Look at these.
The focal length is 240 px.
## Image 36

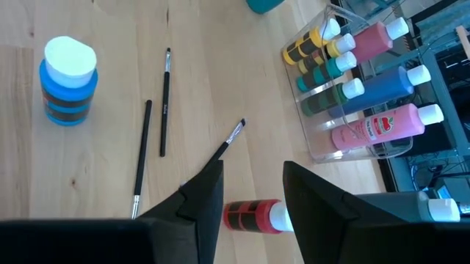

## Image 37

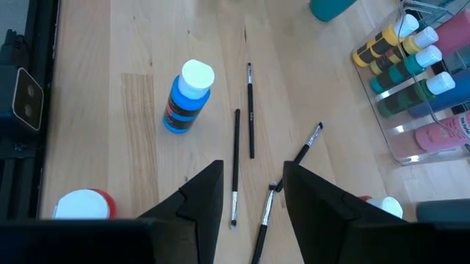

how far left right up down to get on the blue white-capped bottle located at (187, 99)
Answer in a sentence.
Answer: Correction is 5.1 cm left and 0.9 cm up.
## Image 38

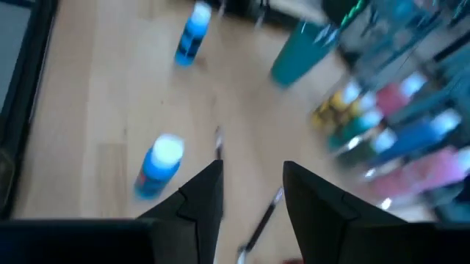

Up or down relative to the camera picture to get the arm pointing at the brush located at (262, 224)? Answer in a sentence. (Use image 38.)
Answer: Move down in the image.
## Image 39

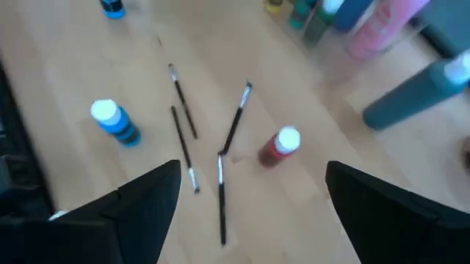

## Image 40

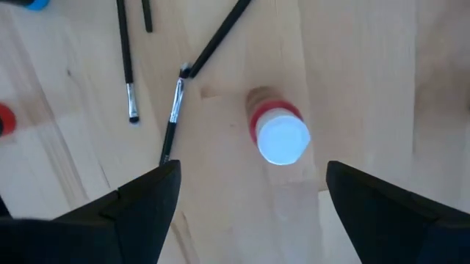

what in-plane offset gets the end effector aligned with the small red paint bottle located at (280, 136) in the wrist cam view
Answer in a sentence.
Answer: The move is 1.3 cm right and 1.0 cm up.
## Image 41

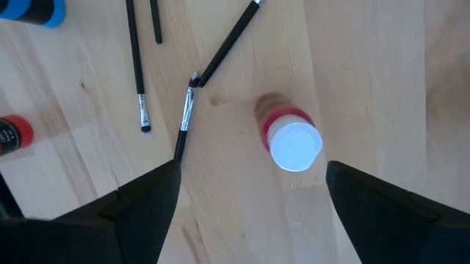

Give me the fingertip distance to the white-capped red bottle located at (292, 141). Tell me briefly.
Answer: 2.6 cm away.
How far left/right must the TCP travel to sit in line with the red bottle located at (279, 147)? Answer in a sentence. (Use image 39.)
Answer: That's 4.3 cm right.
